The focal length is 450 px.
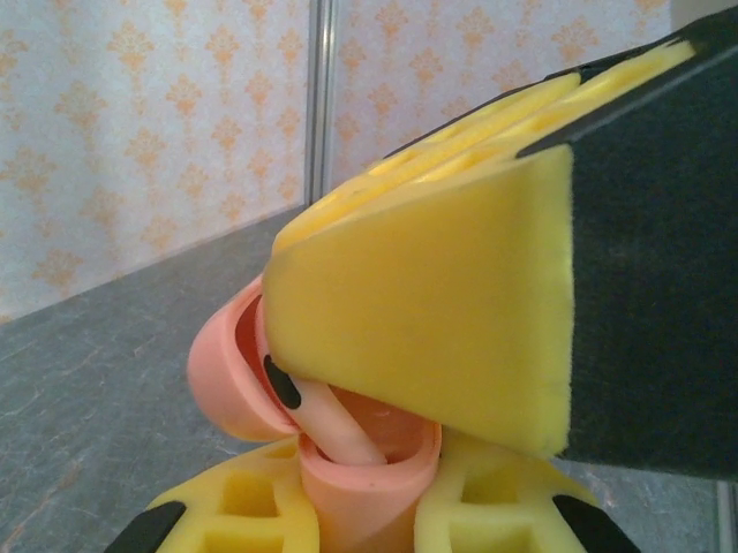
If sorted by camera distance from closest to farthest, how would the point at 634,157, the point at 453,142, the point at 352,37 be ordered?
the point at 634,157
the point at 453,142
the point at 352,37

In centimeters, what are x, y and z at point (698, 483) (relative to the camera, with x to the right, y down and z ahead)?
(31.3, 19.2, 42.0)

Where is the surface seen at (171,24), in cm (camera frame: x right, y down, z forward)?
(-24.8, -32.7, 58.0)

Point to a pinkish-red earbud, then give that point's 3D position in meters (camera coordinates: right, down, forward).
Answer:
(330, 421), at (-0.005, 0.020, 0.062)

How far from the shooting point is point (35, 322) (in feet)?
1.719

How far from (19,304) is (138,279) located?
0.136 m

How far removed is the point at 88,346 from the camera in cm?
49.8

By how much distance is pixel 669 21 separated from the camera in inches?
21.30

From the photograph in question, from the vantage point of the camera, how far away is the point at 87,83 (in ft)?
1.713

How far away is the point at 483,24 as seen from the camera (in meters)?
0.656

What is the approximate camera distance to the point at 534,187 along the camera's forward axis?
43 millimetres

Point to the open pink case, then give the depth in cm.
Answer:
[231, 369], 5.6 cm

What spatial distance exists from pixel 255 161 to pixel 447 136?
2.455 ft

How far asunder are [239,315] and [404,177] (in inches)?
1.29

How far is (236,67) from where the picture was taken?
686mm

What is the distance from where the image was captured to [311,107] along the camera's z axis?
2.762 feet

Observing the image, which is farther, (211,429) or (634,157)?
(211,429)

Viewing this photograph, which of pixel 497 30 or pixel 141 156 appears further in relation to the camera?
pixel 497 30

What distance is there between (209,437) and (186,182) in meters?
0.416
